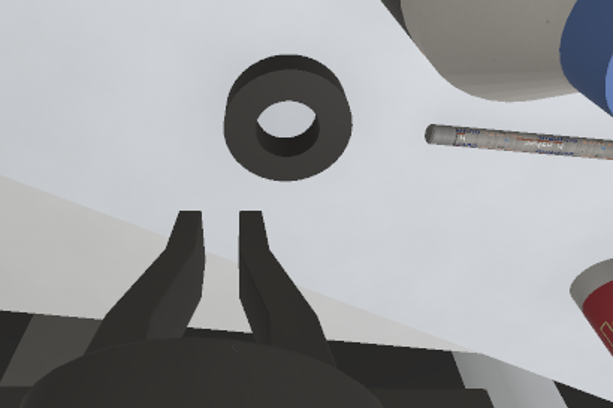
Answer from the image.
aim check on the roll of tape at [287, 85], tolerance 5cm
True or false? true
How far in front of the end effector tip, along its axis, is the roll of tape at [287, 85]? About 8.0cm along the axis.
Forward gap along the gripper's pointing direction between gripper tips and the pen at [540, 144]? 8.6cm forward.
